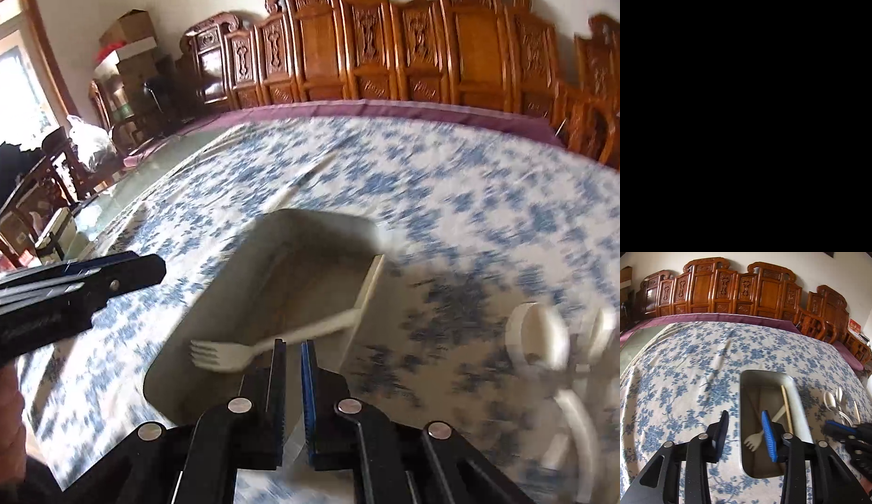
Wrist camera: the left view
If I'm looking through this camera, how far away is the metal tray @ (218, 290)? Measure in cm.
22.9 centimeters or so.
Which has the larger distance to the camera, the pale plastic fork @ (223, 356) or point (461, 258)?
Point (461, 258) lies farther out.
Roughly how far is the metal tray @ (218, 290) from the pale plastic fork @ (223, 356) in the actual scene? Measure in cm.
My estimate is 5.4 centimeters.
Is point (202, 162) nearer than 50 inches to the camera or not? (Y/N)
Y
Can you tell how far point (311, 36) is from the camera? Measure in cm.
108.8 centimeters from the camera.
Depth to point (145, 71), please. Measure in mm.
I'd say 1435 millimeters.
